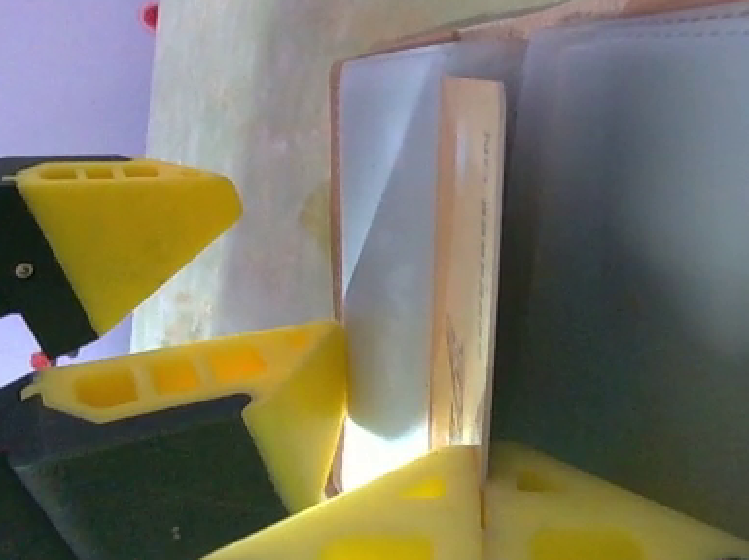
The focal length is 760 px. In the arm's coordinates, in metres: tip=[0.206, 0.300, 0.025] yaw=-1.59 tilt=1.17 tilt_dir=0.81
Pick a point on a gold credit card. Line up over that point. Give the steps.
Gold credit card: pixel (465, 245)
Going straight down, the gripper lands at: (593, 470)
Error right in the image ≈ -0.005 m
Error up in the image ≈ 0.030 m
Image right, in the arm's axes = (cos(yaw), sin(yaw)) = (cos(-1.59), sin(-1.59)) = (-0.019, -1.000)
Image up, in the arm's axes = (-sin(yaw), cos(yaw)) = (1.000, -0.019)
Move = error right × image right + error up × image up = -0.005 × (-0.019, -1.000) + 0.030 × (1.000, -0.019) = (0.030, 0.004) m
Goal = tip + move = (0.206, 0.300) + (0.030, 0.004) = (0.236, 0.304) m
Distance to move = √(0.030² + 0.004²) = 0.030 m
Lined up before the move (within 0.02 m)? 0.030 ≥ 0.02, so no
